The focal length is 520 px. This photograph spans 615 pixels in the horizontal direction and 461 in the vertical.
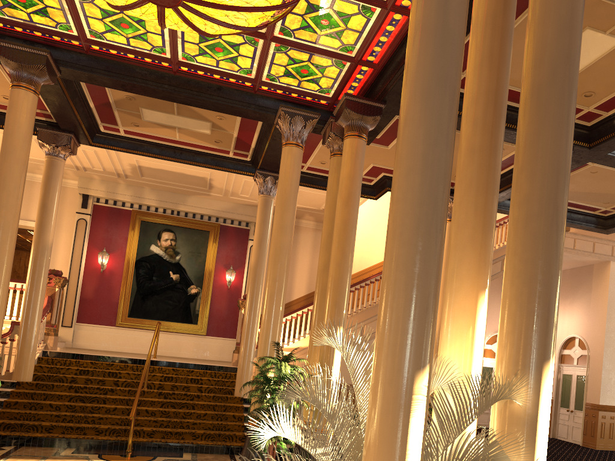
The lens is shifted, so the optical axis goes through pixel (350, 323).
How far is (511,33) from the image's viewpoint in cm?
416

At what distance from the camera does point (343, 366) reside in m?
13.4

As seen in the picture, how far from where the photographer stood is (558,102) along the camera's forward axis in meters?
3.25

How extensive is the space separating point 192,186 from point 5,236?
764 cm

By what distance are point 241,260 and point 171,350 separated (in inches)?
135

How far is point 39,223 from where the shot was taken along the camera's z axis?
10255 mm

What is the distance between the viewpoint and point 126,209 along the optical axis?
1529cm

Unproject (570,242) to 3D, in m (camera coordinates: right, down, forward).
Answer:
(6.53, -2.41, 15.47)

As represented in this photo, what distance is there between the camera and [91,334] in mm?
14915

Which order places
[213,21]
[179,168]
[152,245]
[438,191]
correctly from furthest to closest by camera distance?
1. [152,245]
2. [179,168]
3. [213,21]
4. [438,191]

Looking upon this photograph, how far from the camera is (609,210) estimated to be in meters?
12.7

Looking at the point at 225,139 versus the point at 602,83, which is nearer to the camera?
the point at 602,83

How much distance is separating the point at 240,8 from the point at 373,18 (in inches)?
65.2

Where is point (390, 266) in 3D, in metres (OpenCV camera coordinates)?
(0.23, -0.33, 3.01)

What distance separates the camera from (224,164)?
38.5ft

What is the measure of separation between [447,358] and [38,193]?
15083mm

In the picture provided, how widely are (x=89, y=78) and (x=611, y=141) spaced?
8.36 meters

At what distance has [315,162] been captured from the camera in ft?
37.7

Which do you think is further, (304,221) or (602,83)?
(304,221)

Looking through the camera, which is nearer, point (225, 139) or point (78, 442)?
point (78, 442)

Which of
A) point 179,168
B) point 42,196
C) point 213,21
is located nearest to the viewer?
point 213,21

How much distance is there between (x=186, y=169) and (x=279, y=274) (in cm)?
647

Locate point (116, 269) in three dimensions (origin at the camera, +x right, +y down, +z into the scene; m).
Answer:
(-6.77, -1.56, 15.17)
